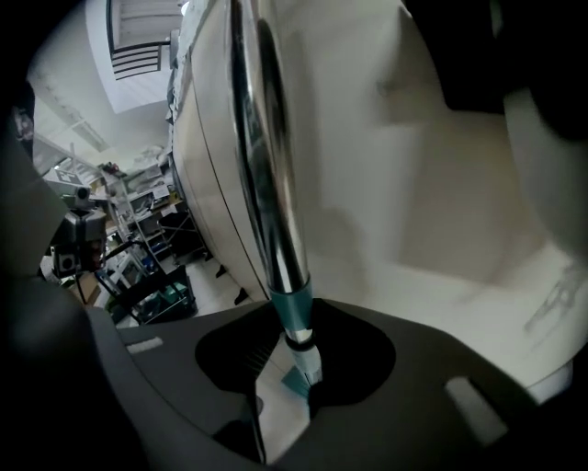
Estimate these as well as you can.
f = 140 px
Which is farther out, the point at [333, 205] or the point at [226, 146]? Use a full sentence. Between the point at [333, 205] and the point at [226, 146], the one lying at greater depth is the point at [226, 146].
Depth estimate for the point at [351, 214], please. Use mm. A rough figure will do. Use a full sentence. The z-distance from the camera to the point at [351, 214] is 153 millimeters.
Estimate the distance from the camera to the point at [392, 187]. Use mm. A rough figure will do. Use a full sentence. The depth at the point at [392, 187] is 109 millimeters.
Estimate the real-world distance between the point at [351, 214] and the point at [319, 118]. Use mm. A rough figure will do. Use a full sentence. Between the point at [351, 214] and the point at [319, 118], the distance is 112 millimeters.
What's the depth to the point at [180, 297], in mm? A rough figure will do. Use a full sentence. Measured from the camera, the point at [180, 297] is 911 millimeters away.
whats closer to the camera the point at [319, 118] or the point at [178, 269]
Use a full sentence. Of the point at [319, 118] and the point at [178, 269], the camera is closer to the point at [319, 118].
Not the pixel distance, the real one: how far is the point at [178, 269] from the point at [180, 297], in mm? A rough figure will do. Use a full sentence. The point at [180, 297] lies at a distance from the point at [178, 269] of about 738 millimeters.
